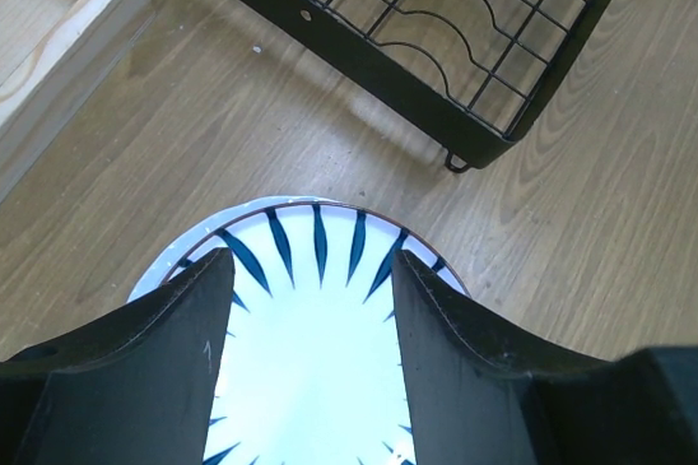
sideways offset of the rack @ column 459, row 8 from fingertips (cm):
right by 10.8
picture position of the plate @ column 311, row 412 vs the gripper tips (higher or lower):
lower
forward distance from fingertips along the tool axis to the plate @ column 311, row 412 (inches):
0.2
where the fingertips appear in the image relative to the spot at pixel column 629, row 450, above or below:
above
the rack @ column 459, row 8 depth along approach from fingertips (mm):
293
